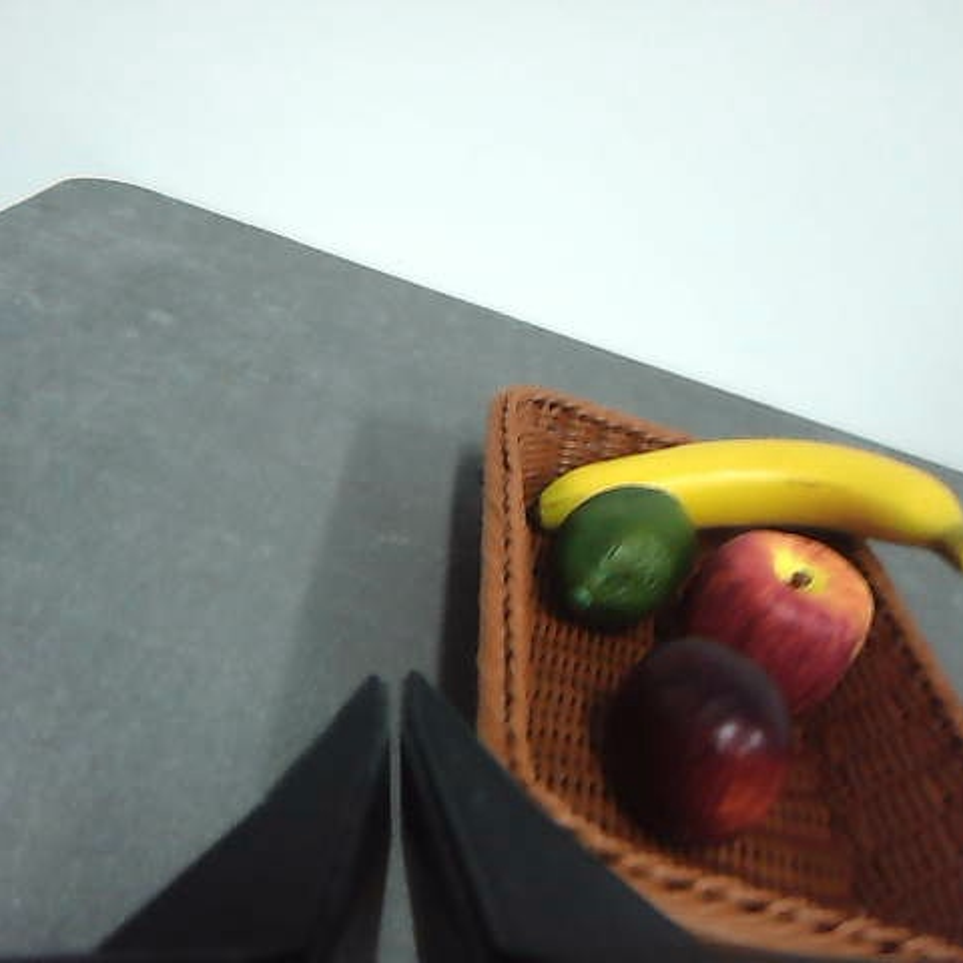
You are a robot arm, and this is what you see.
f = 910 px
- Whether the brown wicker basket near (510, 602) is to the gripper's right. Write 1 for yes and 0 for no.
- 1
- Distance, please: fingertips to the dark maroon plum near (705, 735).
- 205 mm
- how far ahead along the gripper direction is the brown wicker basket near (510, 602)
- 177 mm
- Sideways move to line up with the red-and-yellow apple near (783, 606), please.
- Right: 148 mm
- Measure the gap from the fingertips to the green fruit near (626, 548).
- 275 mm
